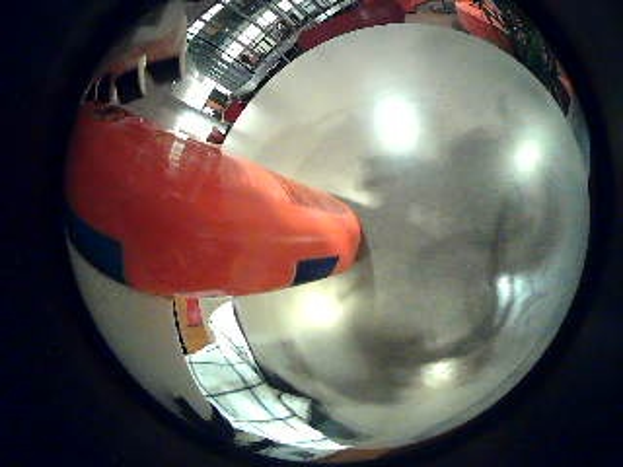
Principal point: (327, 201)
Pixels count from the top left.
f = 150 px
Prompt: Say the depth of pixel (392, 104). Measure in cm.
Response: 10.5 cm

Prompt: Relative to the camera, is pixel (318, 203) farther off than pixel (335, 143)? True or false?
Response: false

Prompt: In three-dimensional space, how far apart are pixel (318, 203) and pixel (392, 104), in cm?
Response: 10.4 cm

Prompt: Does pixel (302, 298) appear deeper in the image than pixel (442, 187)? True or false?
Response: true

Prompt: I want to know how far pixel (413, 154) is from the camera. Measure in cm.
Response: 8.6 cm

Prompt: So how far away from us is pixel (302, 131) in this picture, in cm?
Response: 16.6 cm

